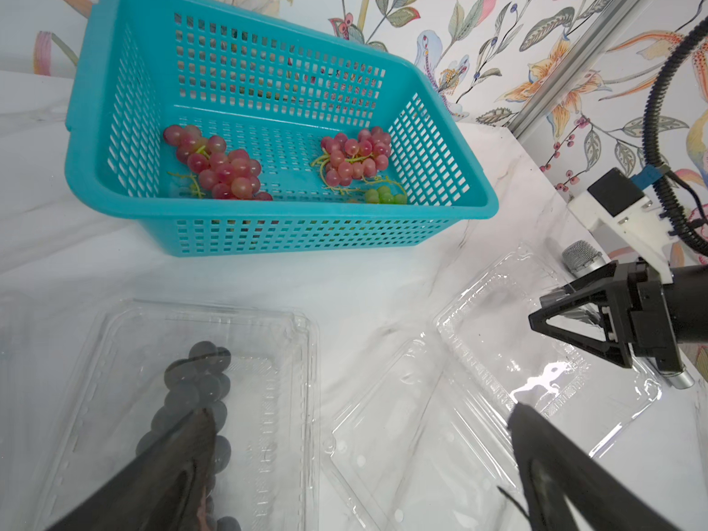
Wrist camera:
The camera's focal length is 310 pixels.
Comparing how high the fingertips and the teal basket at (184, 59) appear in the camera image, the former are lower.
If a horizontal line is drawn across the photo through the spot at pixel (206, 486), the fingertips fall above it.
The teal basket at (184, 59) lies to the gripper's left.
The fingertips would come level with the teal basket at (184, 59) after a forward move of 31.4 centimetres.
